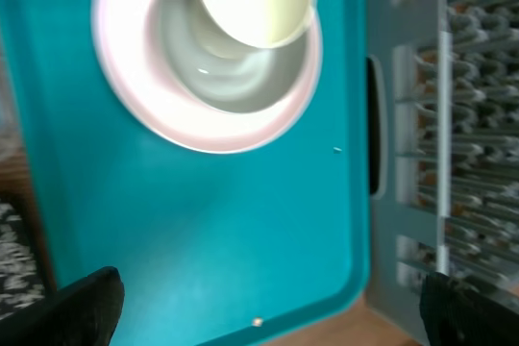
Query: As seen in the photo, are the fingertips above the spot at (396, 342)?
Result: Yes.
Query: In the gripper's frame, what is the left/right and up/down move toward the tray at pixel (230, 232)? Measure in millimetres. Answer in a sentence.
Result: Aligning the claw with the tray at pixel (230, 232) in the gripper's own frame takes 41 millimetres left and 114 millimetres down.
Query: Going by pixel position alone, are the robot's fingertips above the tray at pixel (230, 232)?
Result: No.
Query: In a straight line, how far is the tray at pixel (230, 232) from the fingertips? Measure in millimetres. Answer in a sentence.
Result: The distance separating the tray at pixel (230, 232) from the fingertips is 216 millimetres.
